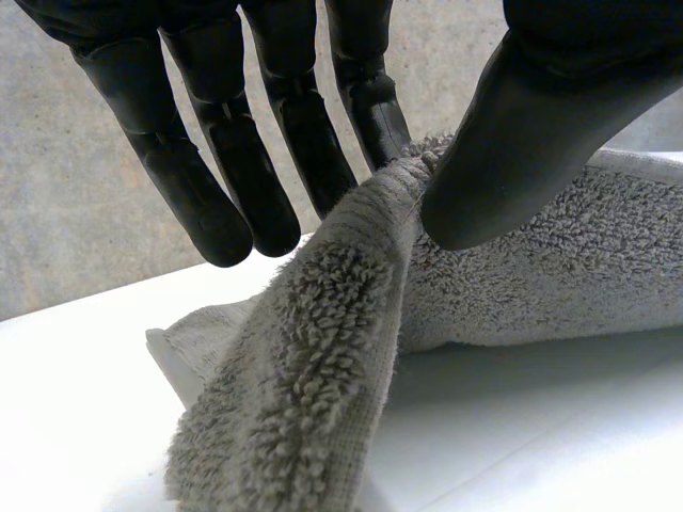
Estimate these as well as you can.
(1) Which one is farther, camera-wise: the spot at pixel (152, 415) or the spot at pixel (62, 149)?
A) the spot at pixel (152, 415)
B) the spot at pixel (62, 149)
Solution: B
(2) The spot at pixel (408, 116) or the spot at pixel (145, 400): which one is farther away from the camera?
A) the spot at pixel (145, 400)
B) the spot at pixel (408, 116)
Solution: B
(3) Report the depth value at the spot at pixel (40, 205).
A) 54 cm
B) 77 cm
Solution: A
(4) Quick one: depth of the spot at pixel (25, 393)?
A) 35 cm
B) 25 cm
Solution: A
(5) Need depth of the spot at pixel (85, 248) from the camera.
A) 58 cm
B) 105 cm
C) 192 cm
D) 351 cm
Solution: A
